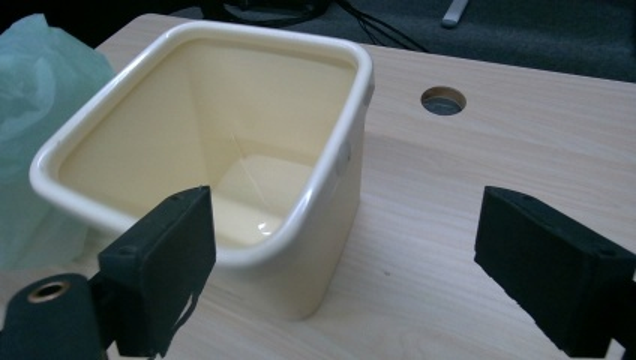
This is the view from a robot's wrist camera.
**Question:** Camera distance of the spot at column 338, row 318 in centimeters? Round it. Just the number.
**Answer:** 25

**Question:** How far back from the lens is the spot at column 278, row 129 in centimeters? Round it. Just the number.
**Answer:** 29

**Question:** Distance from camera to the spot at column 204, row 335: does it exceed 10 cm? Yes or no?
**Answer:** Yes

